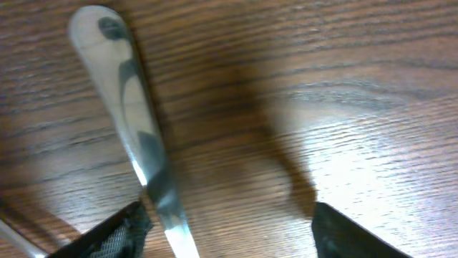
Operator: left or right of the gripper, the knife blade at (99, 34)? Use a full sentence.
Robot: Relative to the gripper, the knife blade at (99, 34) is on the left.
Operator: If the hand keeps moving straight where it points, how far until the fingertips are level with the knife blade at (99, 34)? Use a full sentence.
Robot: Along where the gripper points, the separation between its tips and the knife blade at (99, 34) is 8 mm.
